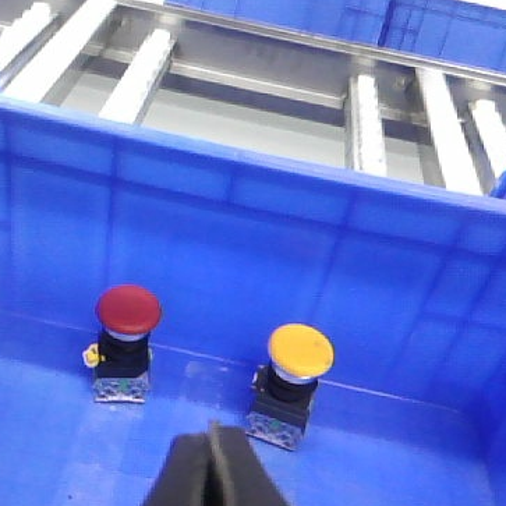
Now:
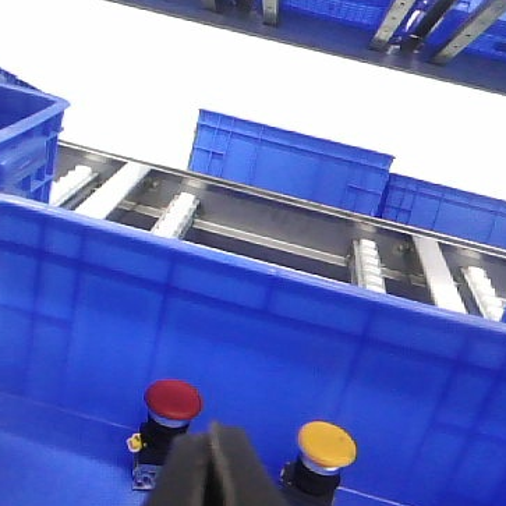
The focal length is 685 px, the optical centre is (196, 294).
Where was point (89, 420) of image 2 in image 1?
[47, 324]
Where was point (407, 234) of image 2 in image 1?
[410, 67]
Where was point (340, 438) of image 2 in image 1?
[317, 343]
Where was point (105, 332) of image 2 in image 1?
[50, 232]
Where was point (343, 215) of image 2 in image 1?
[339, 48]
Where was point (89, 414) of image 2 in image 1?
[47, 318]
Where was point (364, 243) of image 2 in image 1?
[362, 80]
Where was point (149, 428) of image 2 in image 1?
[106, 340]
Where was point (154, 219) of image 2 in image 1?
[124, 66]
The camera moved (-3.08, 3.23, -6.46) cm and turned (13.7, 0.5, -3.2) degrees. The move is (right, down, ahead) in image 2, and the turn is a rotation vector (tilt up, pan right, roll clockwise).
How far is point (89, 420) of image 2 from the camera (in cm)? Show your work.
Same point in image 1: (47, 324)
Lens distortion: small
Without the rotation = (47, 324) rotated by (-13.7, -0.5, 3.2) degrees = (29, 484)
Disparity in y = 484 − 420 = 64 px
Pixels from centre = 484 − 294 = 190 px
Depth = (focal length × move down − pixels from centre × move ahead) ÷ disparity = (685 × 3.23 − 190 × (-6.46)) ÷ 64 = (2212.55 − (-1227.4)) ÷ 64 = 3439.95 ÷ 64 = 53.7 cm
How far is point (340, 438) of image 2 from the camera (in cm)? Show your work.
Same point in image 1: (317, 343)
Lens distortion: small
Without the rotation = (317, 343) rotated by (-13.7, -0.5, 3.2) degrees = (309, 521)
Disparity in y = 521 − 438 = 83 px
Pixels from centre = 521 − 294 = 227 px
Depth = (focal length × move down − pixels from centre × move ahead) ÷ disparity = (685 × 3.23 − 227 × (-6.46)) ÷ 83 = (2212.55 − (-1466.42)) ÷ 83 = 3678.97 ÷ 83 = 44.3 cm
